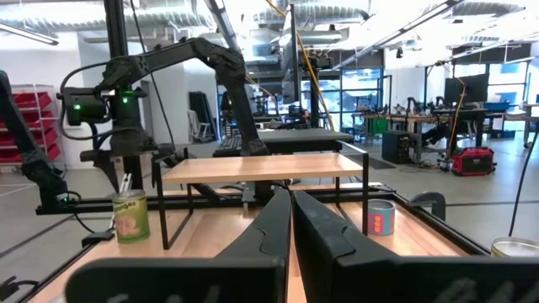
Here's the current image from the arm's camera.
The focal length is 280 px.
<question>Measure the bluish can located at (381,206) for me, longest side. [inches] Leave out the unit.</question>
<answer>3.0</answer>
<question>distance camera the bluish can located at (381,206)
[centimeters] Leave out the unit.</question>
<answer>58.7</answer>
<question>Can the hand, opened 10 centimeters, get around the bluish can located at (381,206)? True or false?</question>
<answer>True</answer>
